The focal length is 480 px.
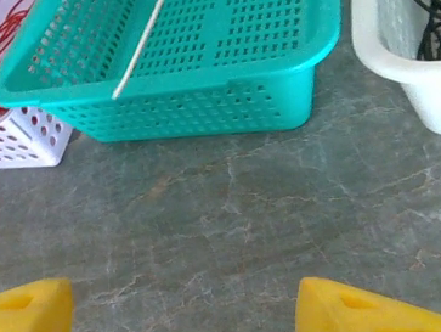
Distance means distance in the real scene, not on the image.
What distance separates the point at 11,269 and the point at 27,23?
8.09 inches

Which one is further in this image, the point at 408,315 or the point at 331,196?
the point at 331,196

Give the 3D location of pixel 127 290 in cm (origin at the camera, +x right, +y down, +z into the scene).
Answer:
(-6.7, 8.8, 34.0)

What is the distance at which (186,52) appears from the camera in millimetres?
454

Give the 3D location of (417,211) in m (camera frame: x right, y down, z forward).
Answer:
(0.122, 0.027, 0.309)

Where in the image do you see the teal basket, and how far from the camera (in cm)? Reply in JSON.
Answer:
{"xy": [203, 108], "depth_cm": 34.2}

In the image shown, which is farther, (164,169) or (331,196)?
(164,169)

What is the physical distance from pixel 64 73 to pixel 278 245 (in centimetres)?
23.8

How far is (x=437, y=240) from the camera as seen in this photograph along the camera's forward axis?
0.296 meters

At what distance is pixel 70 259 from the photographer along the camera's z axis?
37.1 cm

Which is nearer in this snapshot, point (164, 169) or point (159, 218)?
point (159, 218)

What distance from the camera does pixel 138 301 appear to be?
33.4 cm

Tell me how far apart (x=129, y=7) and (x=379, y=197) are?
33.4 centimetres

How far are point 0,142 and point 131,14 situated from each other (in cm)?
20.4

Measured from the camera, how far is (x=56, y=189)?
41.6 cm

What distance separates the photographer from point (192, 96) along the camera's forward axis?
12.70 inches

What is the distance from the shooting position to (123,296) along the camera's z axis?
13.37 inches

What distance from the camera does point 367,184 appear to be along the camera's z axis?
0.328 m
